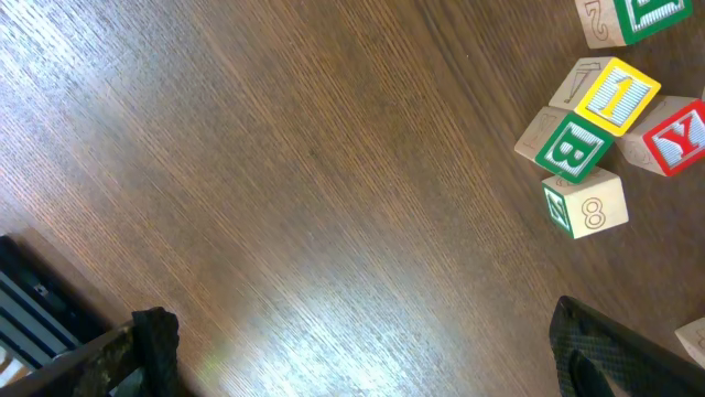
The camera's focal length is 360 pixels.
is the pale wooden block near 586,204 on the gripper's right side
(Y/N)
Answer: Y.
In the image seen by the wrist camera, must the arm shift upward or downward to aim at the yellow block near 620,94?
Answer: Go up.
How much more must the gripper move forward for its fingers to be level with the pale wooden block near 586,204 in centimetres?
Answer: 10.6 cm or so.
The gripper needs to line up with the yellow block near 620,94; what side-to-side move does that take in centimetres?
Answer: It comes to 13.5 cm right.
Is the green block near 576,147 positioned to the left or right of the gripper in this frame?
Answer: Pretty sure it's right.
